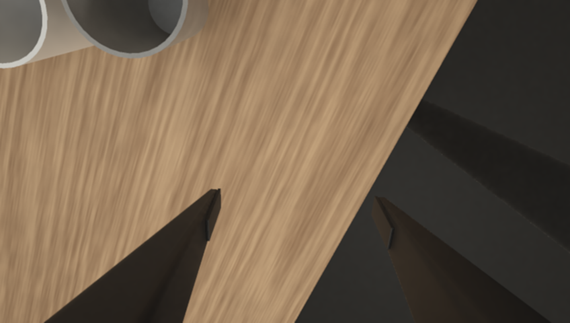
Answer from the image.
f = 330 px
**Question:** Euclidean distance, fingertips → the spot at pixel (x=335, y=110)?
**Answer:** 18.1 cm

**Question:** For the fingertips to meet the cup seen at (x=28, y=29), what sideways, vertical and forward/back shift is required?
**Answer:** left by 21.3 cm, up by 7.3 cm, forward by 15.2 cm

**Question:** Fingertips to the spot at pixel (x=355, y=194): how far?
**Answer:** 20.4 cm

